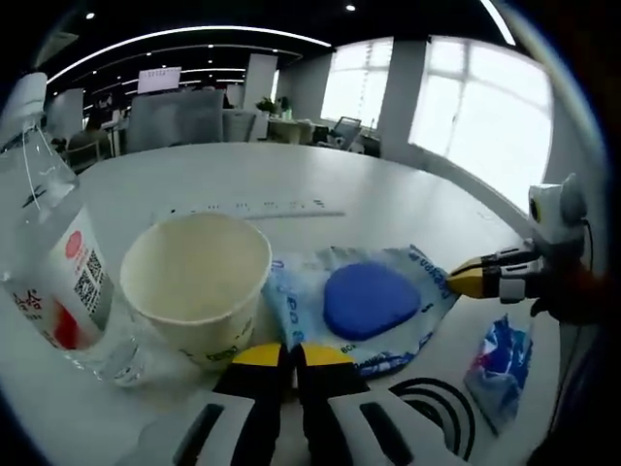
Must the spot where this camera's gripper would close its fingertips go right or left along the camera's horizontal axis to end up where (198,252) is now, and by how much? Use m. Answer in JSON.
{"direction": "left", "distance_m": 0.064}

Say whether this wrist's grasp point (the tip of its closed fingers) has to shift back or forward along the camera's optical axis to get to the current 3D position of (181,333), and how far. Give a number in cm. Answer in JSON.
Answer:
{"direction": "back", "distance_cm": 5.4}

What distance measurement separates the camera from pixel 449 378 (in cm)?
11.8

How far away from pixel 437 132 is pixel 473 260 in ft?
8.312

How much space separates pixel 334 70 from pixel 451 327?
4518 millimetres

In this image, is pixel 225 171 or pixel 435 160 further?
pixel 435 160

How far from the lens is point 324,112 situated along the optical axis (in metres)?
3.557

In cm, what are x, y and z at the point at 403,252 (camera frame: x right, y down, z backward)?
(12.0, 0.8, -22.6)

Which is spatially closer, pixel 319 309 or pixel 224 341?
pixel 224 341

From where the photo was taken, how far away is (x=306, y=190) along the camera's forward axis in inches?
14.23

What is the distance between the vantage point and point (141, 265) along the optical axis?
0.088 metres

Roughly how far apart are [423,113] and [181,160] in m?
2.695

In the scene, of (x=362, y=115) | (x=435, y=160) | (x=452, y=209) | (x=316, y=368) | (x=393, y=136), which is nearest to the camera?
(x=316, y=368)

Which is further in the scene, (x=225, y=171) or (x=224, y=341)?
(x=225, y=171)

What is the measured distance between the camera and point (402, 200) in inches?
15.56

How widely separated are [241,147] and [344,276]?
0.611 m

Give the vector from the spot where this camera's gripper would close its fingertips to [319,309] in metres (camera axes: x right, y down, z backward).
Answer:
(0.015, 0.000, -0.033)

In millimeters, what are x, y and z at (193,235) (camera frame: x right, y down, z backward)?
(-68, -7, -115)

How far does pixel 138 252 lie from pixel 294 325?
10.8 cm

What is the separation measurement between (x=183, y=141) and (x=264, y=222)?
0.825m

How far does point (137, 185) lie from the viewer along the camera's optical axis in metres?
0.339

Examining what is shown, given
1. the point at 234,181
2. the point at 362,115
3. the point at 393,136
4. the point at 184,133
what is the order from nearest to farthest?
the point at 234,181 → the point at 184,133 → the point at 393,136 → the point at 362,115

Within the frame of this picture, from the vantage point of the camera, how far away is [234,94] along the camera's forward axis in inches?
155.55

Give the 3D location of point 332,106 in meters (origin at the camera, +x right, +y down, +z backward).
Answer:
(0.564, -2.712, -3.303)

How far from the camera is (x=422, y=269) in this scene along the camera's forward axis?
20.4 centimetres

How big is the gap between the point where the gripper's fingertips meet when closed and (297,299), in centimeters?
3.3

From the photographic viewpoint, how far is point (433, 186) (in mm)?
552
